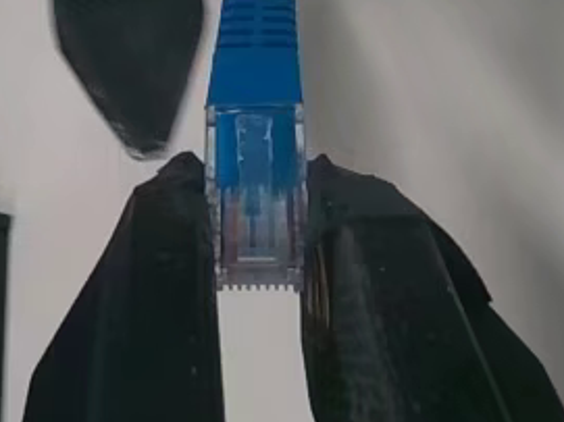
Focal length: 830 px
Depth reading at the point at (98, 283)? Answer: about 7.2 cm
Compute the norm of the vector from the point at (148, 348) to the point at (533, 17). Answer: about 12.9 cm
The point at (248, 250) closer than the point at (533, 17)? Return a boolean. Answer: true
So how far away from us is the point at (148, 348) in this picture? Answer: about 6.6 cm
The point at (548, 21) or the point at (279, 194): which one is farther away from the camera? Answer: the point at (548, 21)
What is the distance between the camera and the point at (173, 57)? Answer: about 12.2 cm
